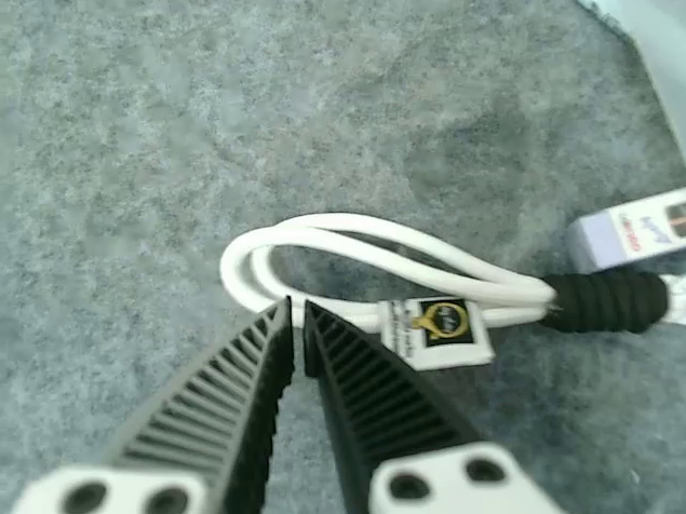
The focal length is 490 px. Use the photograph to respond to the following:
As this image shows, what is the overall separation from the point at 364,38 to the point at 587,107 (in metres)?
0.068

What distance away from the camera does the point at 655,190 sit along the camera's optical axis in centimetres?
13.7

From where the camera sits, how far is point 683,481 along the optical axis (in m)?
0.124

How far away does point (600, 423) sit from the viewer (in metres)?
0.128

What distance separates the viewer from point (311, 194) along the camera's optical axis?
0.477 feet

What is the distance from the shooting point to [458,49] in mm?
146

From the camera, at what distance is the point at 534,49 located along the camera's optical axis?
0.473 feet

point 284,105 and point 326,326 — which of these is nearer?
point 326,326

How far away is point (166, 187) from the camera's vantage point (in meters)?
0.151

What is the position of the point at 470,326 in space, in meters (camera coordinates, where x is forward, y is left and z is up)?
(0.132, -0.035, -0.019)

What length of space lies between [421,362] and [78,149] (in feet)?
0.413

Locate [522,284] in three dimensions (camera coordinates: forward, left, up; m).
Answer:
(0.134, -0.049, -0.008)

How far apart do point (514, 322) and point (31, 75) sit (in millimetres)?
173

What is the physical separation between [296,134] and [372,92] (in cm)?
2.6

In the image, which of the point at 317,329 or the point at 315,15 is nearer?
the point at 317,329

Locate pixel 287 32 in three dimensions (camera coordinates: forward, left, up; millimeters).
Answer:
(155, 17, 71)

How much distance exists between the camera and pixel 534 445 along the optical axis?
0.129 m

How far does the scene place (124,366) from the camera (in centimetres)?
14.3

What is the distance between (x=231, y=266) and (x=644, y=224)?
11.4cm

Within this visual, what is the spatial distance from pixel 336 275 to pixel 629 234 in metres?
0.080

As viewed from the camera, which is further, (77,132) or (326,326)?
(77,132)
